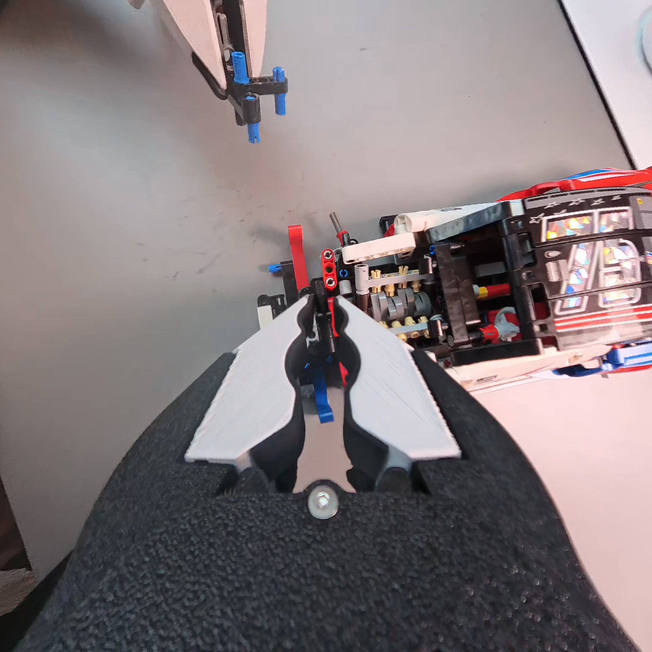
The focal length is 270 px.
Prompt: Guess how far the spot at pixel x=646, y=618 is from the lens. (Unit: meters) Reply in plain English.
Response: The camera is 0.182 m from the spot at pixel x=646, y=618.

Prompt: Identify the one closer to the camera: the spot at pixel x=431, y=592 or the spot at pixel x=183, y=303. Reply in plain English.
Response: I'd say the spot at pixel x=431, y=592.

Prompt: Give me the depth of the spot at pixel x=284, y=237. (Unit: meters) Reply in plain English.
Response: Approximately 0.187 m.

